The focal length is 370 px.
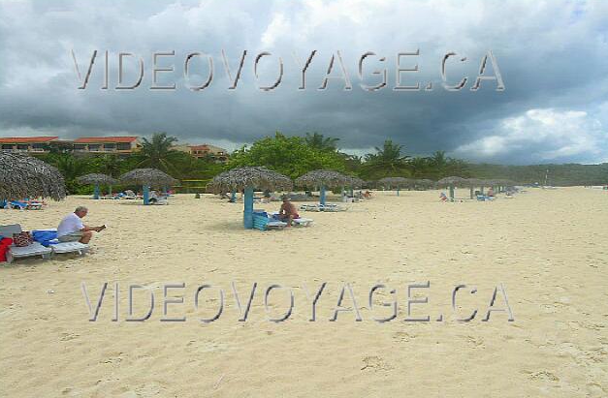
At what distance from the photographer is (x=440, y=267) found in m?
6.40

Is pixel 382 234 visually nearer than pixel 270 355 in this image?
No

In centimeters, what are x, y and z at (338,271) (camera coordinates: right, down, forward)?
(59, 122, 615)

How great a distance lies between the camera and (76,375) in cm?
293

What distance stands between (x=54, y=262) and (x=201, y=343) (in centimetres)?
462

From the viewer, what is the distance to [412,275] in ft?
19.3

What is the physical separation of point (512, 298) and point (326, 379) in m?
3.16

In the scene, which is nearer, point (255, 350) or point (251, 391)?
point (251, 391)

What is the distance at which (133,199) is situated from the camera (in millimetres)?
24877

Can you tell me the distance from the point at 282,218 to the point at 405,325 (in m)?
7.50

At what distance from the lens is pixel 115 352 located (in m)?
3.32

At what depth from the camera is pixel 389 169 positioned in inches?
2027

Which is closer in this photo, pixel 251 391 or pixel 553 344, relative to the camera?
pixel 251 391

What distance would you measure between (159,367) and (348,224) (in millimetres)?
9786

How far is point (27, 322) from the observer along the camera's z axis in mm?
3944

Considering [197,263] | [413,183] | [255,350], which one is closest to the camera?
[255,350]

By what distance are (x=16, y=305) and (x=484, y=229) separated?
1117cm

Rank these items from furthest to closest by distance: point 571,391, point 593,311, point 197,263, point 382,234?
point 382,234
point 197,263
point 593,311
point 571,391

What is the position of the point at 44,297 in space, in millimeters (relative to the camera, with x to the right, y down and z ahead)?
(-3349, 1275, 4763)

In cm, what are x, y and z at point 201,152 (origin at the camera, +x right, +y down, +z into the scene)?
(-2032, -921, 7288)

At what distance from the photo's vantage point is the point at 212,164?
155ft

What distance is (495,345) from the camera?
348cm

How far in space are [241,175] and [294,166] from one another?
15633 mm
